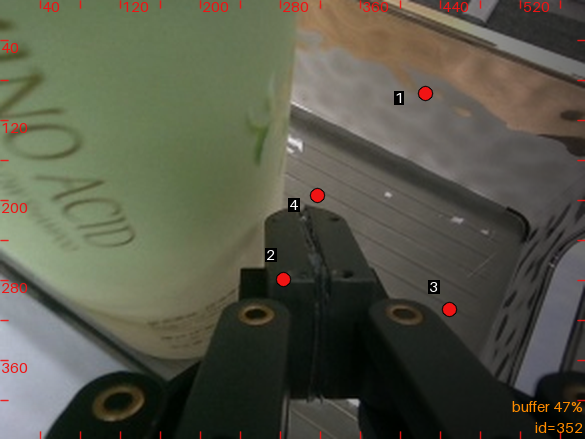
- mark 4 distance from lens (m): 0.21
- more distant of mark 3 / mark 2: mark 3
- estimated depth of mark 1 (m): 0.19
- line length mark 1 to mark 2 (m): 0.14
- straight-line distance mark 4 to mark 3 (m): 0.08
